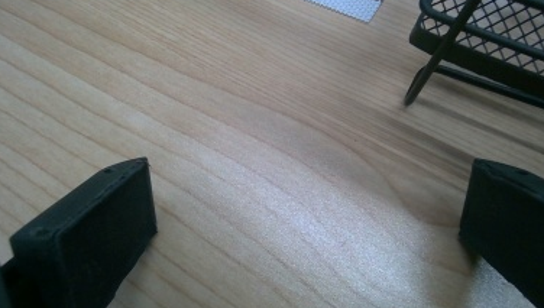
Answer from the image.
I wonder if the spot at (460,237) is further away from the camera than the spot at (154,117).
No
Straight-line distance, the spot at (154,117) to the spot at (198,298)?
About 6.4 cm
How far away does the spot at (391,45) sit from the point where this was shot?
About 12.8 cm
Guess how far the spot at (198,298) is from the lens.
About 8.9 cm
Find the depth of the spot at (353,159).
About 10.6 cm
What is the depth value of the spot at (298,300)?
About 8.9 cm
Measure how far the spot at (460,237) and the spot at (298,300) are from each other.
About 5.3 cm
is the spot at (369,246) further away than 5 cm from cam
Yes
